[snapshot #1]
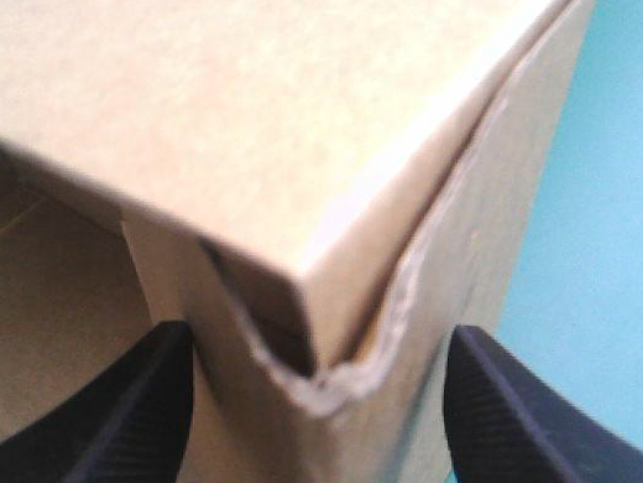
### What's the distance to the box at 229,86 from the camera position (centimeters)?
9.4

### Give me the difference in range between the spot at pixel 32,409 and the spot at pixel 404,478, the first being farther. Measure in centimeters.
9.9

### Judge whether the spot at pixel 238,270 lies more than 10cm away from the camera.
no

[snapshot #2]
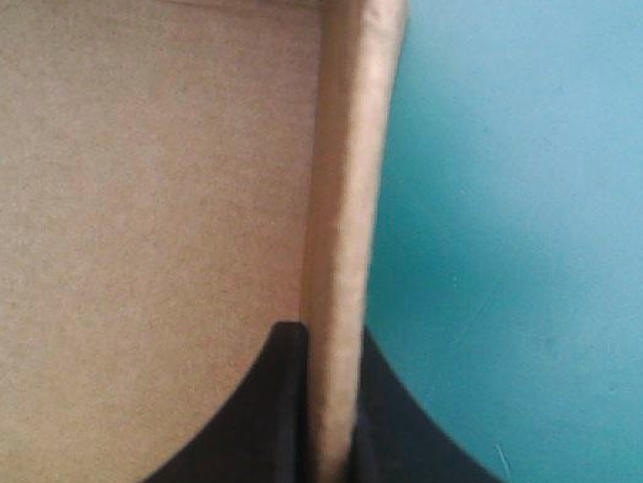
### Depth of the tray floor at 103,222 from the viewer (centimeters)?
17.9

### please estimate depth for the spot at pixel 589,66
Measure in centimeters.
15.8

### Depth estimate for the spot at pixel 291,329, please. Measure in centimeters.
11.5

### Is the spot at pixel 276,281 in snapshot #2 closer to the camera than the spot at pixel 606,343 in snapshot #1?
yes

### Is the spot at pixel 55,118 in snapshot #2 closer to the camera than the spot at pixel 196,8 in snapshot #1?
no

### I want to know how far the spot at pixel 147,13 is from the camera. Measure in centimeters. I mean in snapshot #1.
10.9

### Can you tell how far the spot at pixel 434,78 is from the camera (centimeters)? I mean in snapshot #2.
16.5

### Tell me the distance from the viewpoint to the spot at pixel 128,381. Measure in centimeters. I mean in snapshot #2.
18.8

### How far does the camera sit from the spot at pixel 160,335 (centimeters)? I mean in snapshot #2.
18.4

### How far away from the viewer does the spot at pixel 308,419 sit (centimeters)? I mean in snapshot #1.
8.8

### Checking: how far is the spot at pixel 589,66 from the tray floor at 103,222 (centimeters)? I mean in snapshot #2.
14.1

